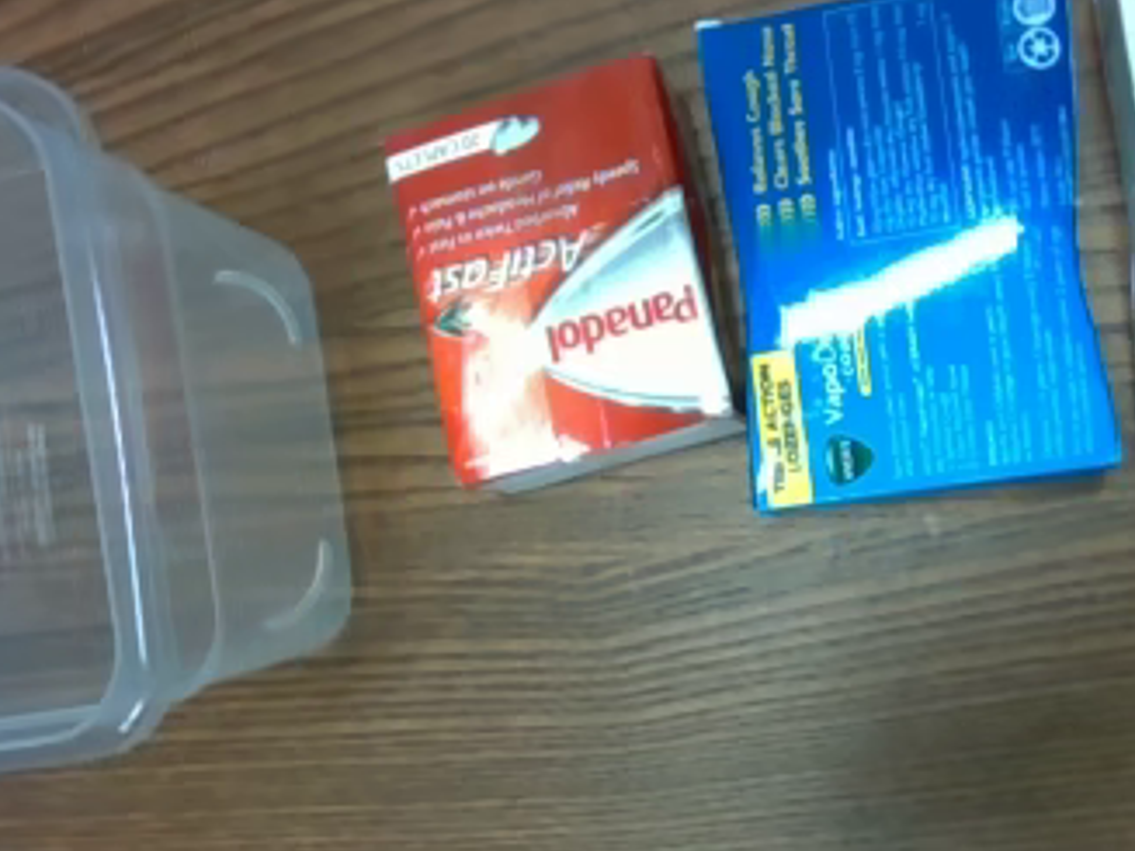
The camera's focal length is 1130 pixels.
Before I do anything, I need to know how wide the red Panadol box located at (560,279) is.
Looks like 0.070 m.
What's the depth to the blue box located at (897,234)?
Somewhere near 0.246 m.
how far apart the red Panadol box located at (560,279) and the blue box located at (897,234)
0.078 m or so.
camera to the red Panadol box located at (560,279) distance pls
The red Panadol box located at (560,279) sits about 0.264 m away.
